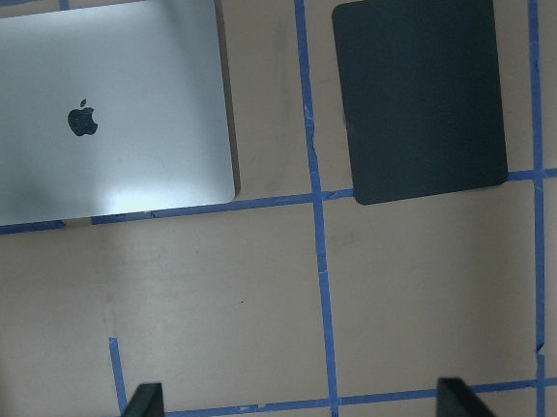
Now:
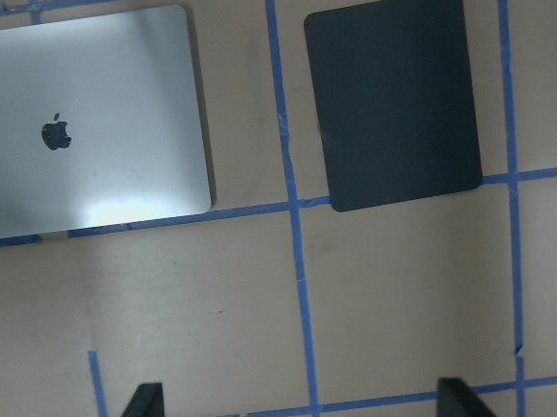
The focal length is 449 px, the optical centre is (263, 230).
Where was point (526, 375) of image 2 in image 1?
[547, 373]
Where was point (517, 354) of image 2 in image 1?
[539, 352]
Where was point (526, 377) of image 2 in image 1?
[547, 376]
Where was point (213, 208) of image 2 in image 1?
[236, 198]
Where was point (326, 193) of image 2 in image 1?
[350, 186]
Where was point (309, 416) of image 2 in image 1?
[328, 408]
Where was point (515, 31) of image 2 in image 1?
[546, 26]
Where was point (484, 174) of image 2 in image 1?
[510, 170]
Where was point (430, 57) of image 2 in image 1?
[459, 50]
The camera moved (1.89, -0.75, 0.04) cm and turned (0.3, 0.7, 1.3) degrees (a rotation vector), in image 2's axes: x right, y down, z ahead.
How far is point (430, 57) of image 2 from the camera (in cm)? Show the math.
Same point in image 1: (459, 50)
Lens distortion: small
Without the rotation = (459, 50) rotated by (-0.3, -0.7, -1.3) degrees = (448, 49)
Parallax in x = 448 - 430 = 18 px
Pixels from centre = 448 - 263 = 185 px
Depth = (focal length * move right - pixels from centre * move ahead) / parallax = (449 * 1.89 - 185 * 0.04) / 18 = (848.61 - 7.4) / 18 = 841.21 / 18 = 46.7 cm
